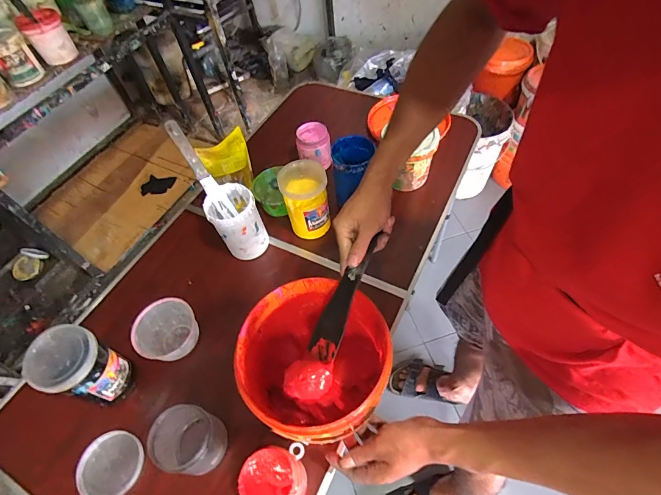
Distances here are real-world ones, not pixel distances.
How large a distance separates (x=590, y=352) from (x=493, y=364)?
198 mm

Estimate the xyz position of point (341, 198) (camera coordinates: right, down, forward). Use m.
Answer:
(0.024, -0.112, 0.826)

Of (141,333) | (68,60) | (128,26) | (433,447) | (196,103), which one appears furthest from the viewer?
(196,103)

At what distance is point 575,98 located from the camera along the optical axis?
27.6cm

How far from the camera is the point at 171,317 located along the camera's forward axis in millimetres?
723

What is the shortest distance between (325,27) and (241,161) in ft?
5.424

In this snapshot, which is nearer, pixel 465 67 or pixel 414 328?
pixel 465 67

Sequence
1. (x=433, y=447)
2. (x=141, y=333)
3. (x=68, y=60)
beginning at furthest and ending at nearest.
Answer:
(x=68, y=60) → (x=141, y=333) → (x=433, y=447)

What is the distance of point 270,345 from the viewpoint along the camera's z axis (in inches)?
25.46

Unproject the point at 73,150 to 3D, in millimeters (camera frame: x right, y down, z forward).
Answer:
(-1400, -530, 1967)

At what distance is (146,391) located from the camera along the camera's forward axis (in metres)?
0.661

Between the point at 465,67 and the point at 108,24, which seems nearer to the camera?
the point at 465,67

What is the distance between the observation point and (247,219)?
2.304 ft

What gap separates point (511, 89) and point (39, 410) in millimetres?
1833

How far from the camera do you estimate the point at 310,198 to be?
725mm

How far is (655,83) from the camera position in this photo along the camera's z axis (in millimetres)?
228

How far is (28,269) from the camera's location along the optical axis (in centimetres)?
157.4

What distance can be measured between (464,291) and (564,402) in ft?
0.812

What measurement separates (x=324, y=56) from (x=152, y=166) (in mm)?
1130

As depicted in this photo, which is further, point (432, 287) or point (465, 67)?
point (432, 287)

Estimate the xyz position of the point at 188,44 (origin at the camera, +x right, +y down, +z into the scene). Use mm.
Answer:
(-703, -1008, 1791)

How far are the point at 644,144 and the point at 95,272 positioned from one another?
1.733 meters

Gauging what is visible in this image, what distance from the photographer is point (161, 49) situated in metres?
1.728
